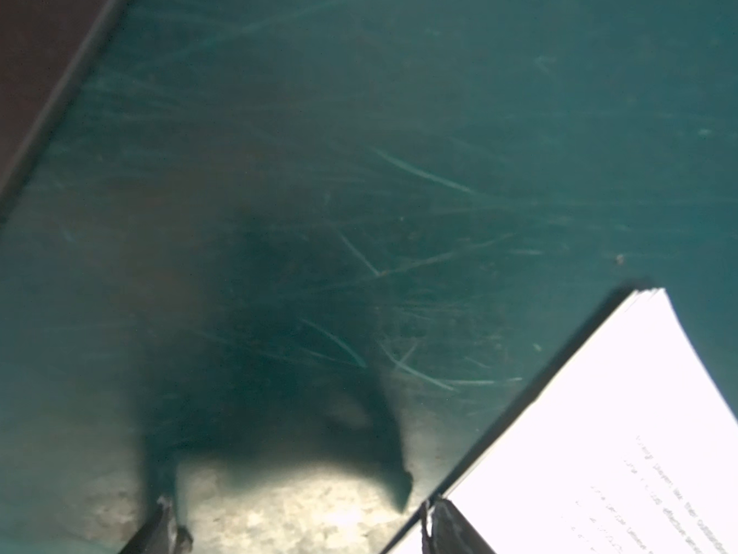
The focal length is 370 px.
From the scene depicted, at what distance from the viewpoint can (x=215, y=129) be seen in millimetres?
78

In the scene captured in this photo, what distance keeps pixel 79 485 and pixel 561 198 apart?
13.9 centimetres

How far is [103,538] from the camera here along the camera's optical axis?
0.079m

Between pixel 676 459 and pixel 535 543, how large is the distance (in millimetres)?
52

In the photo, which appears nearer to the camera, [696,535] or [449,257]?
[449,257]

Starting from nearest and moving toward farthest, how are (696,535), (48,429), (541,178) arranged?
(48,429) → (541,178) → (696,535)

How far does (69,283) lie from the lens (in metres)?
0.071

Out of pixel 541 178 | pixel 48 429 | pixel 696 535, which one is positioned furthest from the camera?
pixel 696 535

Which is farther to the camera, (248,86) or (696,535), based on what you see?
(696,535)

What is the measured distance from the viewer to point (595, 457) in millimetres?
123

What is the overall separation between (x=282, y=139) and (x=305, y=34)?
0.021 m

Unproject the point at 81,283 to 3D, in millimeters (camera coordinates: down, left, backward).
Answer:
(1, 64, -72)

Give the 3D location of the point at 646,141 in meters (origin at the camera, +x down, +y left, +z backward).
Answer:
(-0.032, -0.070, -0.112)

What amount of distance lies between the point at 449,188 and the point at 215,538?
10.4 cm

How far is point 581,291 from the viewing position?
113mm

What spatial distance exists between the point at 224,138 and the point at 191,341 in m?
0.044

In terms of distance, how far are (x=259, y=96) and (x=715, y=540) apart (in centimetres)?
19.7

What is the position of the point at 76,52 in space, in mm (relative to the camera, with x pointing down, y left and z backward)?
(-42, 58, -67)

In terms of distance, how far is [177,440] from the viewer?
3.24 inches

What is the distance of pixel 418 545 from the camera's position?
4.26 inches

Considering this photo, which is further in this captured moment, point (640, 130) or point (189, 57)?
point (640, 130)

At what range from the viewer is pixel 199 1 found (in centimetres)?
7.4

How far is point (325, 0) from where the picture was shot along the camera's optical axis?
8.2cm
